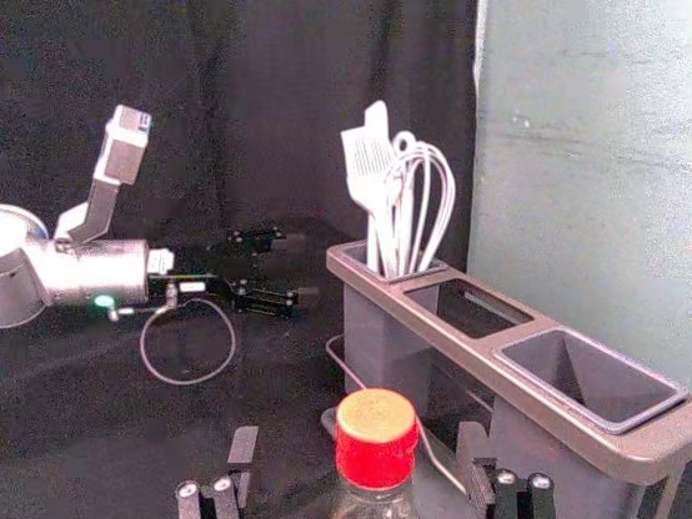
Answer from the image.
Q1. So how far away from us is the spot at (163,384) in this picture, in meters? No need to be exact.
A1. Around 0.47 meters

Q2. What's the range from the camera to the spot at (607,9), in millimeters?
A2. Around 711 millimeters

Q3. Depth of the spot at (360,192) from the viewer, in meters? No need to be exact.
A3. Around 0.32 meters

